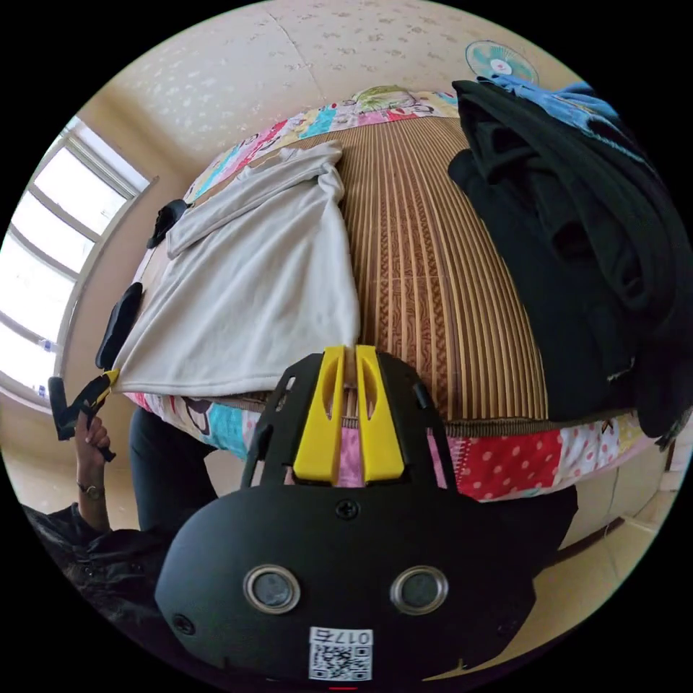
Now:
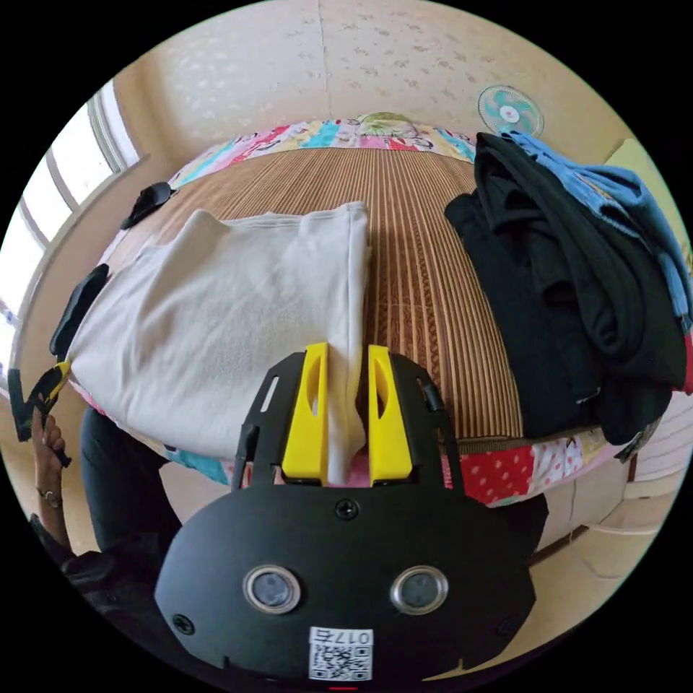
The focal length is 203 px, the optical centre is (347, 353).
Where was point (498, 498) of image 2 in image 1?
[517, 489]
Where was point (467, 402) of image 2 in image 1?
[479, 379]
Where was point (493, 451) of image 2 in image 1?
[510, 436]
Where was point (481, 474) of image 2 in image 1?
[495, 462]
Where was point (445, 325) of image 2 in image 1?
[452, 292]
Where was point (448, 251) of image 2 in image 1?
[455, 213]
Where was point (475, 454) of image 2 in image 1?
[487, 438]
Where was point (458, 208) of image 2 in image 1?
[459, 165]
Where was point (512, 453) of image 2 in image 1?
[534, 438]
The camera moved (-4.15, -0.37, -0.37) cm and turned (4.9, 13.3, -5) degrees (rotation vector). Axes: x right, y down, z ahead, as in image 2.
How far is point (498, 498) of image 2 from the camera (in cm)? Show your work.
Same point in image 1: (517, 489)
Lens distortion: too large to triangulate
Estimated depth ≈ 13.9 cm
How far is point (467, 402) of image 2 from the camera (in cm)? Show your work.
Same point in image 1: (479, 379)
Lens distortion: too large to triangulate
Estimated depth ≈ 16.0 cm
